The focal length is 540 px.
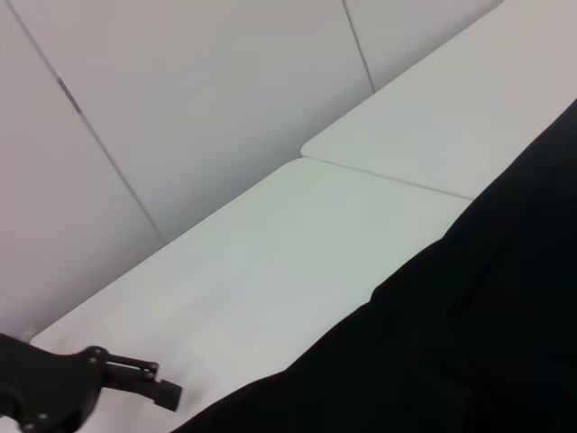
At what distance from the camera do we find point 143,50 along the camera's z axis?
2.186 feet

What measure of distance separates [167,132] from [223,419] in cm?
42.7

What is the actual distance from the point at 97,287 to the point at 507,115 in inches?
21.57

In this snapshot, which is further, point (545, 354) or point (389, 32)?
point (389, 32)

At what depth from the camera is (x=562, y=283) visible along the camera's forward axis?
373 millimetres

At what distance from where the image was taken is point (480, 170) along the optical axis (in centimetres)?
54.1

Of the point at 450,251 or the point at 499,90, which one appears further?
the point at 499,90

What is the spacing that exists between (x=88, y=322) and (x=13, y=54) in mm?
304

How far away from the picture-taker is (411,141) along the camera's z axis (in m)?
0.651

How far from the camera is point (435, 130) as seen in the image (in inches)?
25.66

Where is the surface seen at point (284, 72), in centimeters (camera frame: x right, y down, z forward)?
(-1.3, -20.4, 76.5)

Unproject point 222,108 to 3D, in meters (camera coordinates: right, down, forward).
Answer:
(-0.097, -0.148, 0.738)

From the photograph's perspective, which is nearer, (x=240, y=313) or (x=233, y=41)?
(x=240, y=313)

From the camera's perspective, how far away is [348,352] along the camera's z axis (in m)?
0.397

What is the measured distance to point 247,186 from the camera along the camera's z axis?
0.790 meters

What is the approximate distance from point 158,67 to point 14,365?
1.430 ft

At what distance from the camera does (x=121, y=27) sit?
2.121ft

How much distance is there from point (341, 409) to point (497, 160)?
312 millimetres

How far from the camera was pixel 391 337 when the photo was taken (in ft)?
1.287

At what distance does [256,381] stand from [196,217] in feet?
1.277

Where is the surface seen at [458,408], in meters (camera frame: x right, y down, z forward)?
(0.097, 0.112, 0.326)

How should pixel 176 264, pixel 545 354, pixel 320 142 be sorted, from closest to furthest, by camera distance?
pixel 545 354, pixel 176 264, pixel 320 142

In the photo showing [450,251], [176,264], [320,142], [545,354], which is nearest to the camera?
[545,354]
